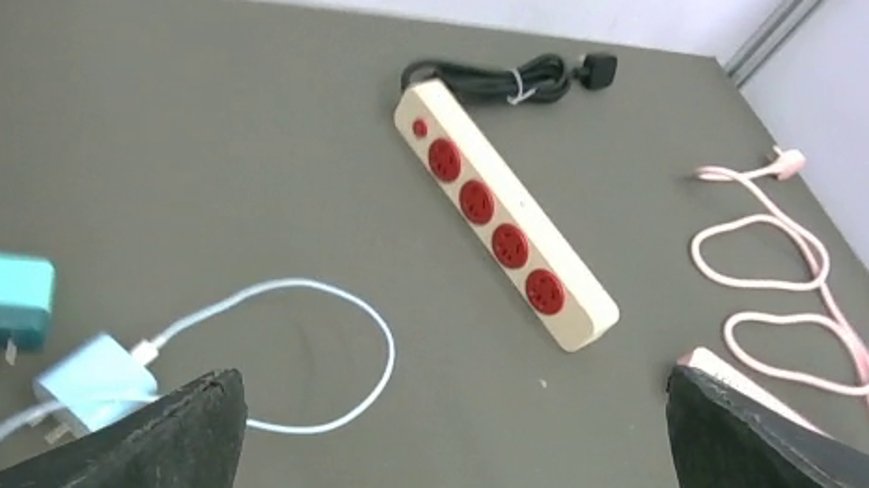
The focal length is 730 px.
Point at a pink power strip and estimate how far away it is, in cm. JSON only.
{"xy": [547, 272], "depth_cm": 54.2}
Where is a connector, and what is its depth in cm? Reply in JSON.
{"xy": [4, 295], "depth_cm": 37.4}
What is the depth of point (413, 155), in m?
0.608
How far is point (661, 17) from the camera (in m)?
0.865
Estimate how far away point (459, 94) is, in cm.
65.6
